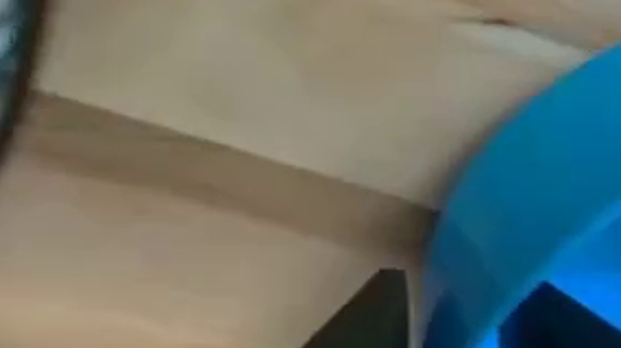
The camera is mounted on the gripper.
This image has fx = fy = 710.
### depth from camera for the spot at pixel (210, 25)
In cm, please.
10.6 centimetres.

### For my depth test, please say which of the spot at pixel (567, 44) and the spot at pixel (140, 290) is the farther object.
The spot at pixel (140, 290).

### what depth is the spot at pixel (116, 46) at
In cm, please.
10.8 centimetres.

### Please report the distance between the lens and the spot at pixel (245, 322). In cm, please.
14.0 centimetres.

